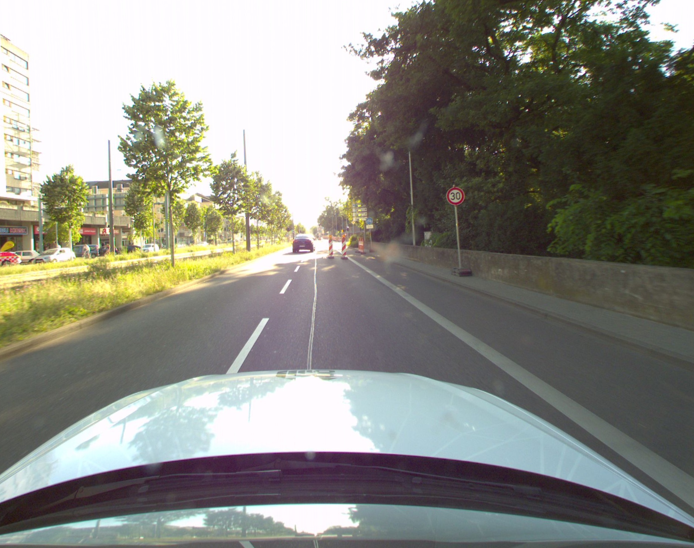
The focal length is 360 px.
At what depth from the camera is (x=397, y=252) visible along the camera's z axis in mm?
23301

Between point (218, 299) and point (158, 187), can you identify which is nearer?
point (218, 299)

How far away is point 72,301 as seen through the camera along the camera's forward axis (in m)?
6.41

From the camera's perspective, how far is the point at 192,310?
7.48 m

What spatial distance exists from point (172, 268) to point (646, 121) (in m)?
13.8

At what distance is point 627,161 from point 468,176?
7.72 meters

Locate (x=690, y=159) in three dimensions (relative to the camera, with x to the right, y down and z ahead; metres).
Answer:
(5.54, -1.90, 6.53)

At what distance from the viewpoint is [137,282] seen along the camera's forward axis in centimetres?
953

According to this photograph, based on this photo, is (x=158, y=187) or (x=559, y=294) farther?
(x=158, y=187)

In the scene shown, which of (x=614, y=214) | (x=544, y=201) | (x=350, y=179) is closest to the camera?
(x=614, y=214)

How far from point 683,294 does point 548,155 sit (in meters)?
4.10

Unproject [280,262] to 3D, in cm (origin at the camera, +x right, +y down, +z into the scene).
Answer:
(-421, -71, 2189)

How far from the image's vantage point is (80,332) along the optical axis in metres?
5.61

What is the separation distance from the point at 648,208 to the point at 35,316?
451 inches

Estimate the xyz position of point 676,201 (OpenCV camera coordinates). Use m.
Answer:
(5.14, -1.18, 6.36)

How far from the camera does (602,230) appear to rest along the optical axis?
24.8 feet

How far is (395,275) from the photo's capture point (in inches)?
550

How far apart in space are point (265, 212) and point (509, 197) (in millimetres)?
23006

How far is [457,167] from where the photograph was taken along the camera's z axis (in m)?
14.8

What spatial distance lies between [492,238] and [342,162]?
19135 mm

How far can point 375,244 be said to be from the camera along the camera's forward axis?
32079 mm

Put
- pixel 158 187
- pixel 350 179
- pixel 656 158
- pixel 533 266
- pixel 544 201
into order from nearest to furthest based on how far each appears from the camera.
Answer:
1. pixel 656 158
2. pixel 533 266
3. pixel 544 201
4. pixel 158 187
5. pixel 350 179
